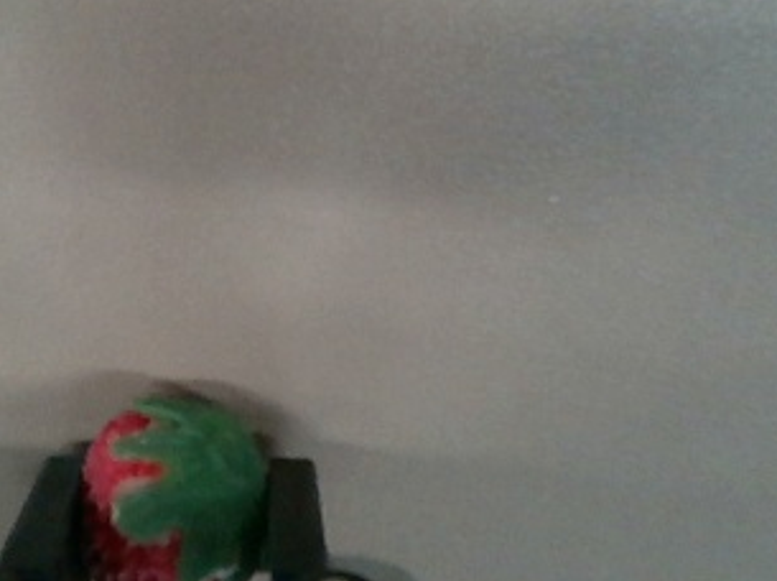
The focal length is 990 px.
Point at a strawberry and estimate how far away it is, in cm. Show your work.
Location: (171, 508)
Edge pixels: (87, 503), (266, 503)
Span in pixels = 266 - 87 = 179 px
Real span ≈ 2.6 cm
Depth = focal length · real span / span in pixels = 990 · 2.6 / 179 = 14.4 cm
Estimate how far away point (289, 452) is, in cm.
15.8
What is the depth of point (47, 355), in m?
0.153
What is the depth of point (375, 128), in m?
0.144
